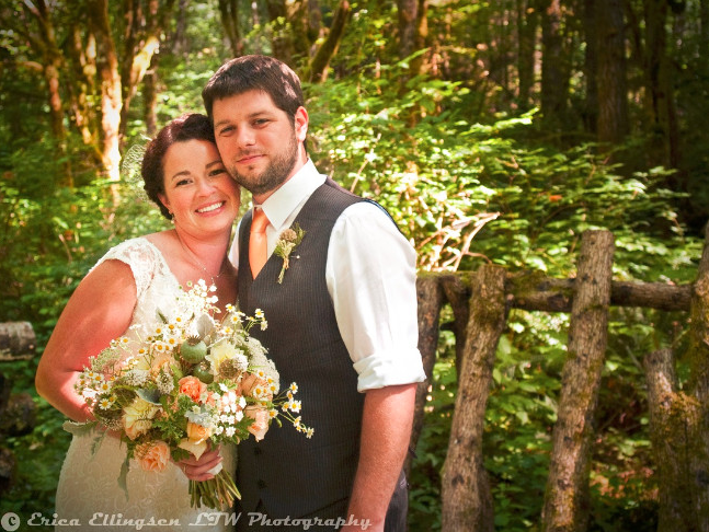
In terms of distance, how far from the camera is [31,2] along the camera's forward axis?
8780mm

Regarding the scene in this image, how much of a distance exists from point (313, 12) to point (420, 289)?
659 cm

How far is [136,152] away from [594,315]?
94.5 inches

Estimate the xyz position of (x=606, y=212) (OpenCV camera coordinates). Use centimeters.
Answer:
(241, -51, 622)

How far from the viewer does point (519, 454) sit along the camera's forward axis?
4.81 meters

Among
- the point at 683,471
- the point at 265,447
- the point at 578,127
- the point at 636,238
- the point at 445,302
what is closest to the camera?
the point at 265,447

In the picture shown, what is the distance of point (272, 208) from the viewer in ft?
7.20

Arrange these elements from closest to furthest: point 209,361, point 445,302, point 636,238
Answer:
1. point 209,361
2. point 445,302
3. point 636,238

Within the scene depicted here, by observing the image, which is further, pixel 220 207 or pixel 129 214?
pixel 129 214

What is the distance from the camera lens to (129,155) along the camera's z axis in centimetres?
250

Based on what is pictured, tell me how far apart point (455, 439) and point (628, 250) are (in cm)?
328

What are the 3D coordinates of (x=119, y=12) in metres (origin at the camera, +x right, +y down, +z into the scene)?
(-3.78, -4.09, 10.51)

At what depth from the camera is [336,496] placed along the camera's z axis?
2075 mm

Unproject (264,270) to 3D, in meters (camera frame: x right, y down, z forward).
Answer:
(-0.29, 0.02, 2.11)

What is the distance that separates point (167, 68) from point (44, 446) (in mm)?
8426

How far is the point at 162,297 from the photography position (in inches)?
87.3

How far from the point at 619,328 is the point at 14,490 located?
15.5ft

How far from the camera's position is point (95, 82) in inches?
355

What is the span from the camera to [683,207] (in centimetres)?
1009

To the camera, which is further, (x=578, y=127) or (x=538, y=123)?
(x=578, y=127)

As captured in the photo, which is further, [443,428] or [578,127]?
[578,127]

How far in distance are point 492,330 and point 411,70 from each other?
158 inches

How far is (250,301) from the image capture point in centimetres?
212
